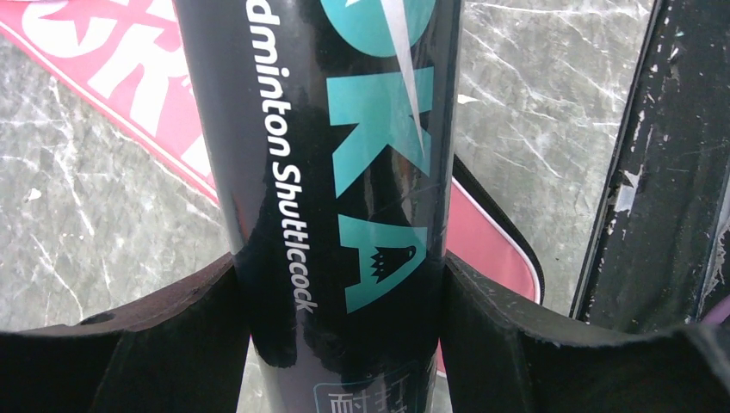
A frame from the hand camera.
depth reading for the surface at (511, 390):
7.3cm
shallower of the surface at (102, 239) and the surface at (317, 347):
the surface at (317, 347)
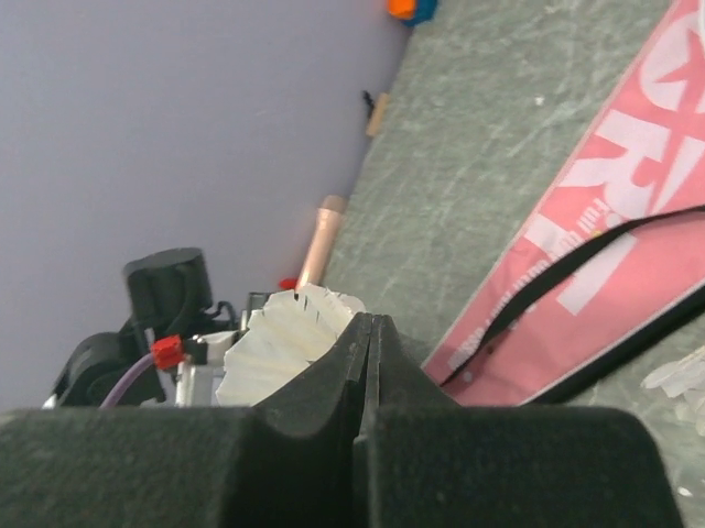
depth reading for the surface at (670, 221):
35.8cm
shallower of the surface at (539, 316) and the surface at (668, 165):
the surface at (668, 165)
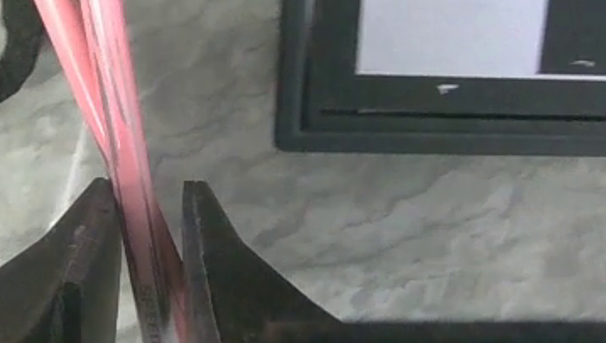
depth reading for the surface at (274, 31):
15.7cm
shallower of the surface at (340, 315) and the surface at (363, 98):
the surface at (363, 98)
